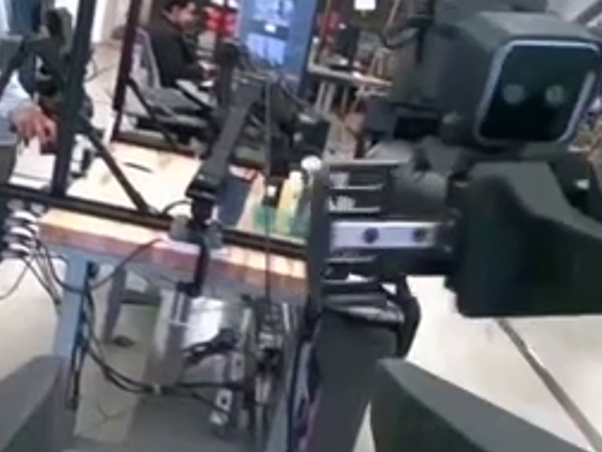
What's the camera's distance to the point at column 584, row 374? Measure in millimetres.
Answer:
4030 mm
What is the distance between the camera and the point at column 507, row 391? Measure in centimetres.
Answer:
362.3 cm
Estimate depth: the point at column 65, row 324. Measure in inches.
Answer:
71.5 in
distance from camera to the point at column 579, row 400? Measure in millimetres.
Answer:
3702 mm
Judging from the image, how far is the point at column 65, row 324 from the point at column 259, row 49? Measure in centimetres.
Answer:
162.2 cm
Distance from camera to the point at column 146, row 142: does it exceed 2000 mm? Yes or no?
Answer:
Yes
